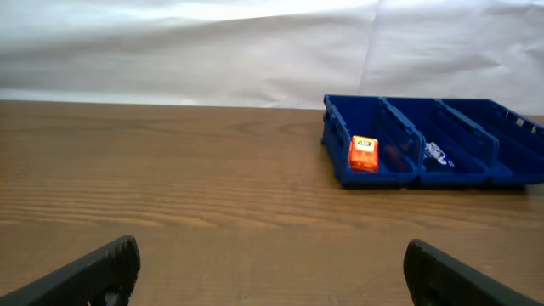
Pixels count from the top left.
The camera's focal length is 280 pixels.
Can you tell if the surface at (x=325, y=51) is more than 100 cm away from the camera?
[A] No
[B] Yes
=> [A] No
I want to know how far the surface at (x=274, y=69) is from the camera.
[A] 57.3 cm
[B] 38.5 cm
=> [A] 57.3 cm
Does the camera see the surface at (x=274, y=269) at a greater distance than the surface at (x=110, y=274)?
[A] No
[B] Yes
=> [B] Yes
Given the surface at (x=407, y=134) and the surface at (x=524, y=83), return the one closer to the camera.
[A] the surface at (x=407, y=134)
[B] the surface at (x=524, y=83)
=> [A] the surface at (x=407, y=134)
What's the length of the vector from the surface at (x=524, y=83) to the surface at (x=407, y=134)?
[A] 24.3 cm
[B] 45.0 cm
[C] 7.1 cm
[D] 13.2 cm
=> [B] 45.0 cm
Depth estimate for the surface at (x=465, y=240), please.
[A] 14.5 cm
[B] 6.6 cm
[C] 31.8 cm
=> [C] 31.8 cm
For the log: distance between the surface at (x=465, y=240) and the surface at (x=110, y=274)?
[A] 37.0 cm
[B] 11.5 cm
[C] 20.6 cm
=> [A] 37.0 cm
